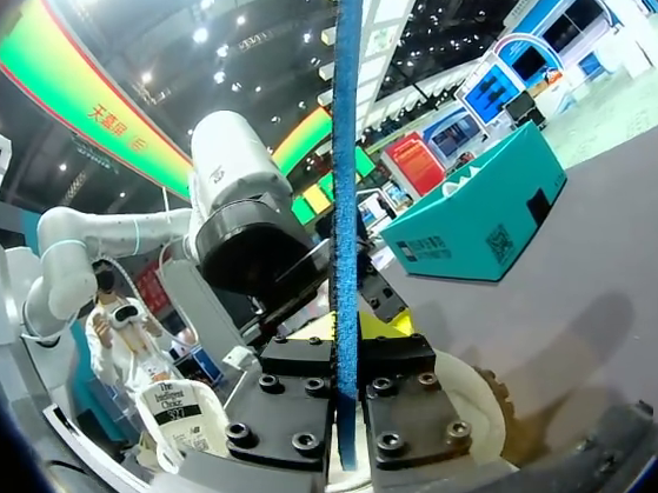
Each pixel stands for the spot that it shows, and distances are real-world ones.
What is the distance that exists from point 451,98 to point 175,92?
8.696 metres

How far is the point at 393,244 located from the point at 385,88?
28.735 feet

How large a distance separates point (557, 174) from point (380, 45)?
7.899 m

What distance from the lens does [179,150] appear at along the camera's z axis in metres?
5.315

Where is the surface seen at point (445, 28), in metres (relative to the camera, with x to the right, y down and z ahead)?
(3.944, -7.518, 5.462)

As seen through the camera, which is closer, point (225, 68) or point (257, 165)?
point (257, 165)

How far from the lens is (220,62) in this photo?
426.7 centimetres

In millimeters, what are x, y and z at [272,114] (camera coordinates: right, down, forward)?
(-1776, -3919, 6649)

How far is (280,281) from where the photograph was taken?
199mm

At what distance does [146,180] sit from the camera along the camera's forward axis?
519.9cm

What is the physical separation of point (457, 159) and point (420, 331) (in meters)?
7.633

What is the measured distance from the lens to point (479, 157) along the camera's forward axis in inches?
19.56

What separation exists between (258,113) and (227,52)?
91.39 inches

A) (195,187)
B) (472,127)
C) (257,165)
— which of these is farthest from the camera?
(472,127)

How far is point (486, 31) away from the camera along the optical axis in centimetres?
496.8

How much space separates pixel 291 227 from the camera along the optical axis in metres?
0.186

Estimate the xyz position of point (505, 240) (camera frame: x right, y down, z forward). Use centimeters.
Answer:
(24.5, -0.3, 28.6)

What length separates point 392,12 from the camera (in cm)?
436.9

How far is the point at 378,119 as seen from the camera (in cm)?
775.0

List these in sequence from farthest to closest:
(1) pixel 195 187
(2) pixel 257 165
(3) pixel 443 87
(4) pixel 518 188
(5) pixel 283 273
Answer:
1. (3) pixel 443 87
2. (4) pixel 518 188
3. (1) pixel 195 187
4. (2) pixel 257 165
5. (5) pixel 283 273

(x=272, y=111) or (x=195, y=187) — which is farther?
(x=272, y=111)

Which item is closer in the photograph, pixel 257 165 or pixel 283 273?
pixel 283 273

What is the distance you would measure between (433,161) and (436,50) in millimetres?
4607
